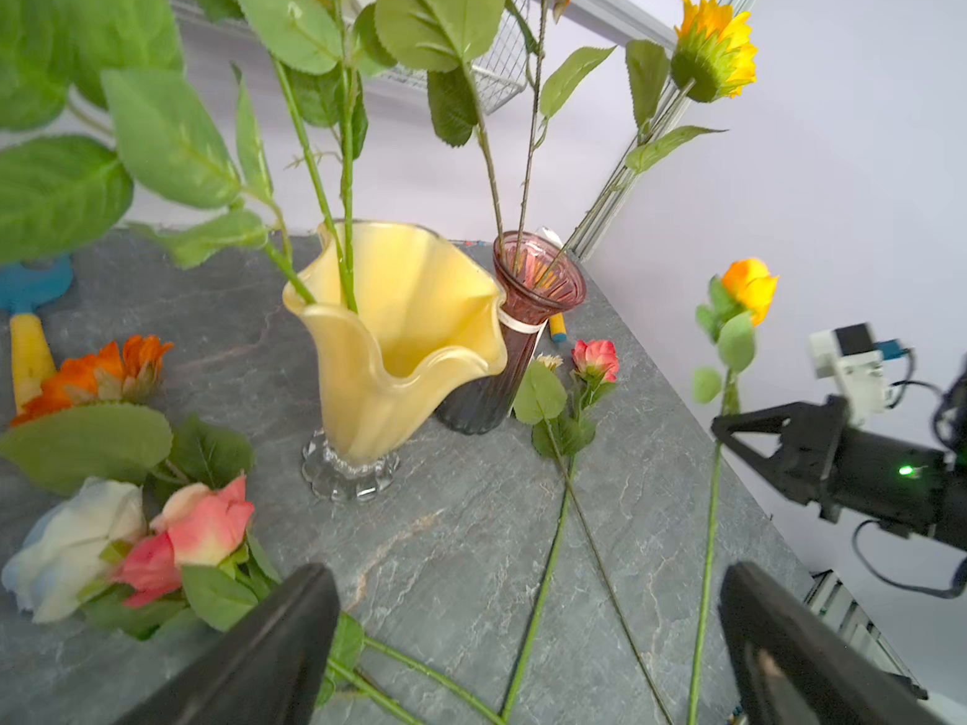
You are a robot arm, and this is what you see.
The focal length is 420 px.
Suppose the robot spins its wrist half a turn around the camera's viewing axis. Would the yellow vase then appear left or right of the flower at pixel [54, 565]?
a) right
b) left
b

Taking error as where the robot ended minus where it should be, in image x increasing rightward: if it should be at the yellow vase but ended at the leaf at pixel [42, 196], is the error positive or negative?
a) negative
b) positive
a

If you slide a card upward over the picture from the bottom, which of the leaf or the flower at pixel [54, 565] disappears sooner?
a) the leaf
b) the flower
b

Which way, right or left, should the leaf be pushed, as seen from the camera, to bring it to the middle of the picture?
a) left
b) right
b

